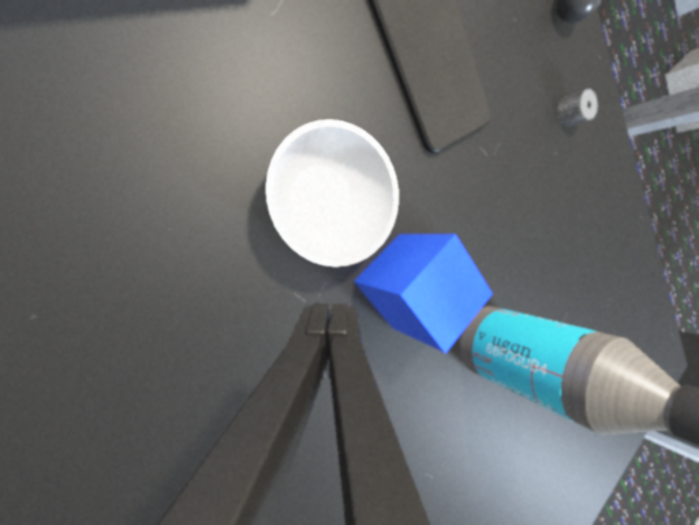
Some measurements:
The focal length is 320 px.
Euclidean the gear at <578, 107>–the block at <425, 287>: 26.7cm
the phone at <433, 69> to the bottle at <579, 375> dist: 23.9cm
closest between the bowl at <332, 193> and the block at <425, 287>: the block
distance from camera to the gear at <578, 107>: 31.2cm
depth at the phone at <433, 69>: 24.9cm
